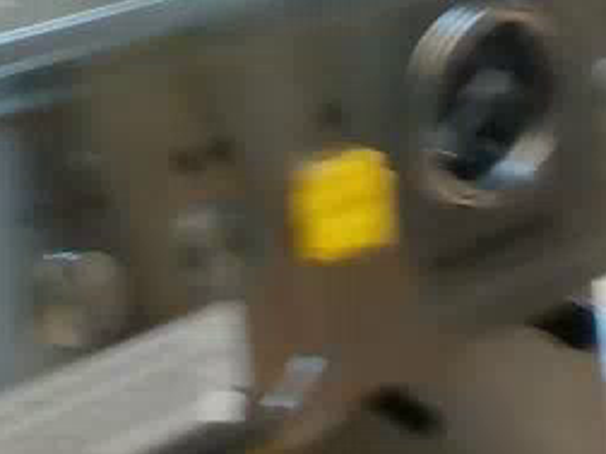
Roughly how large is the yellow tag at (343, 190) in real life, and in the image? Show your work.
True size ≈ 2.3 cm
Endpoints: (342, 152), (346, 258)
Size in pixels = sqrt((346 - 342)^2 + (258 - 152)^2) = 106 px
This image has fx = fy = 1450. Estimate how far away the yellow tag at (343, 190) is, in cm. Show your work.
Depth = focal length * true size / size in pixels = 1450 * 2.3 / 106 = 31.5 cm
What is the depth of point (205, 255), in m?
0.28
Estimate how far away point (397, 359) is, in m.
0.33
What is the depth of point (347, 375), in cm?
32.0
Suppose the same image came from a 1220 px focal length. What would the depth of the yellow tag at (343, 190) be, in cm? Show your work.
Depth = focal length * true size / size in pixels = 1220 * 2.3 / 106 = 26.5 cm
